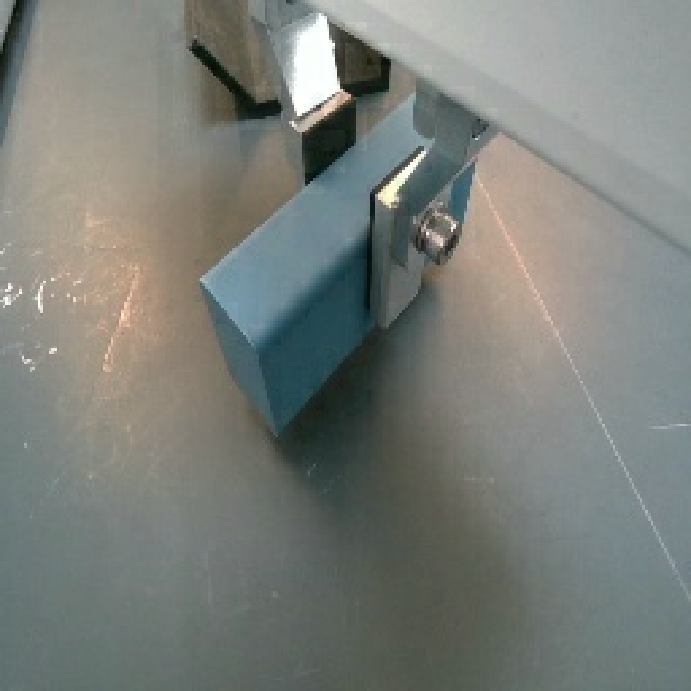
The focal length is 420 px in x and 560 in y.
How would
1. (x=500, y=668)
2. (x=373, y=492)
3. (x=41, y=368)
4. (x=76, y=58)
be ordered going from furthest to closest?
(x=76, y=58), (x=41, y=368), (x=373, y=492), (x=500, y=668)

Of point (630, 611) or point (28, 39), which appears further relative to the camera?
point (28, 39)

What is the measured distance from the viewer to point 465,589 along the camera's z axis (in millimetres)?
128

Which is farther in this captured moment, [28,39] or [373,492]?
[28,39]

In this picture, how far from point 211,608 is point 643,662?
0.413ft

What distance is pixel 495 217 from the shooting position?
19.8 centimetres

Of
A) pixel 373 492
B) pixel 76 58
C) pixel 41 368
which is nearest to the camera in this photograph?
pixel 373 492

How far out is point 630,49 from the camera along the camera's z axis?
5.4 cm

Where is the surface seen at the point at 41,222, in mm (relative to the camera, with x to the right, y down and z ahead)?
(-144, -45, 204)

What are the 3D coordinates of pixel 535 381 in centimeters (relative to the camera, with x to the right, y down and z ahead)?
(7.5, 1.0, 15.9)

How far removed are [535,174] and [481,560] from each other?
15.0cm

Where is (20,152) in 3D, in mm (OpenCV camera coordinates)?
(-174, -79, 228)

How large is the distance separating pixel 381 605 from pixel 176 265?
137 millimetres

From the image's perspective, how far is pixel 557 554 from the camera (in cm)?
13.2

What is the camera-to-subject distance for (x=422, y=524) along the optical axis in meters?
0.137

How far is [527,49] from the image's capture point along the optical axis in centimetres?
6.3

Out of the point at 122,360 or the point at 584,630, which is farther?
the point at 122,360

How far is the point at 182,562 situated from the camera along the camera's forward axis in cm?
13.4

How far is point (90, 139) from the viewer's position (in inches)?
9.13

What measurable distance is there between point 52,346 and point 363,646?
149mm

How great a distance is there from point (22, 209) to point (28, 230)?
0.046 feet

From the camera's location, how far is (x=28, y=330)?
0.575ft

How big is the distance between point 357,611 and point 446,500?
4.0cm
